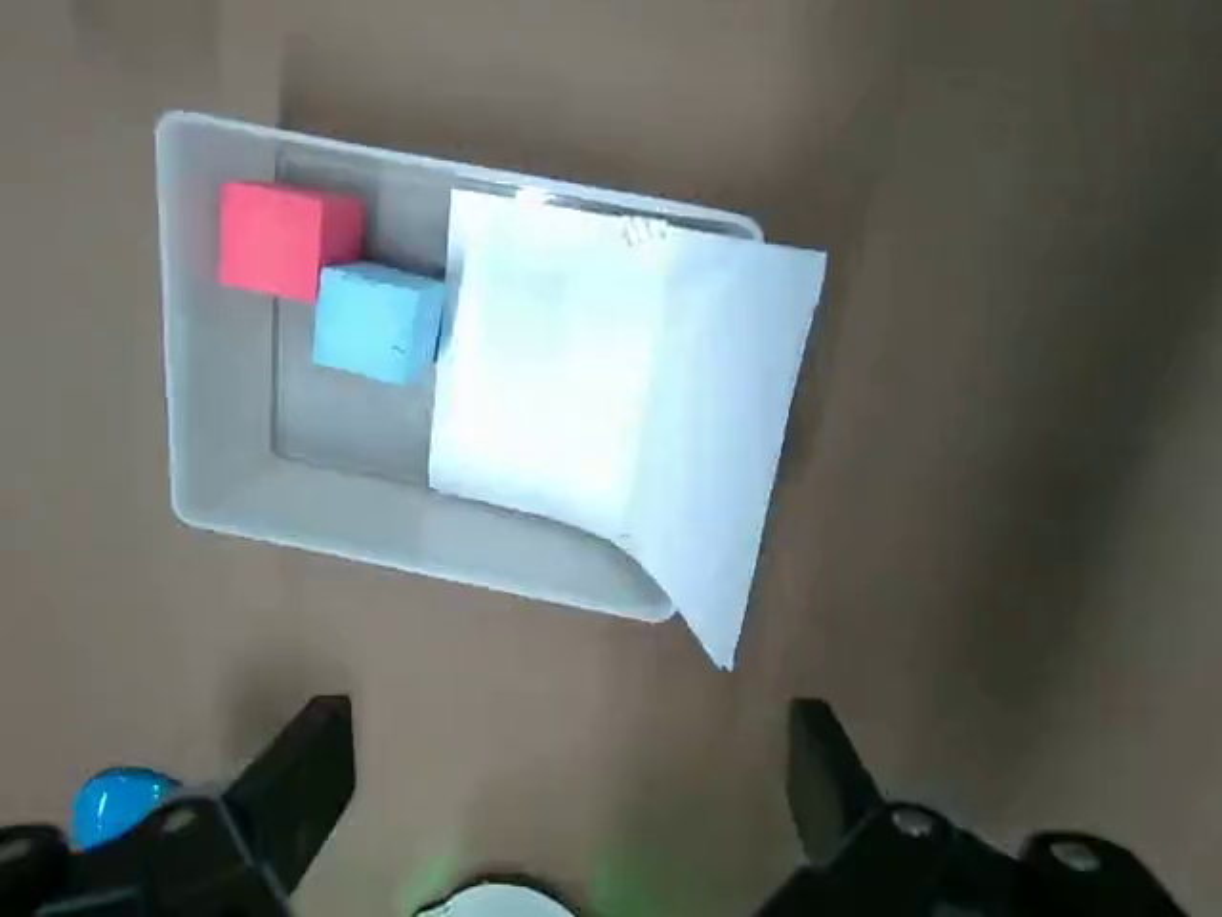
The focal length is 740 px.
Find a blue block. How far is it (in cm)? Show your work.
Position in the image: (379, 314)
Edge pixels: (317, 313), (438, 331)
Size in pixels = √((438 - 317)² + (331 - 313)²) = 122 px
Actual size ≈ 7.4 cm
Distance = focal length · actual size / size in pixels = 740 · 7.4 / 122 = 44.9 cm
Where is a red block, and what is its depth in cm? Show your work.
Position in the image: (281, 230)
Edge pixels: (280, 295), (297, 187)
Size in pixels = √((297 - 280)² + (295 - 187)²) = 109 px
Actual size ≈ 6.3 cm
Distance = focal length · actual size / size in pixels = 740 · 6.3 / 109 = 42.8 cm
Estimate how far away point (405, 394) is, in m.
0.524
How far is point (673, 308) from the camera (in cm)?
48.1
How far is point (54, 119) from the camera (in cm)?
48.4
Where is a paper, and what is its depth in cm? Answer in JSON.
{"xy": [617, 371], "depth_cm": 50.0}
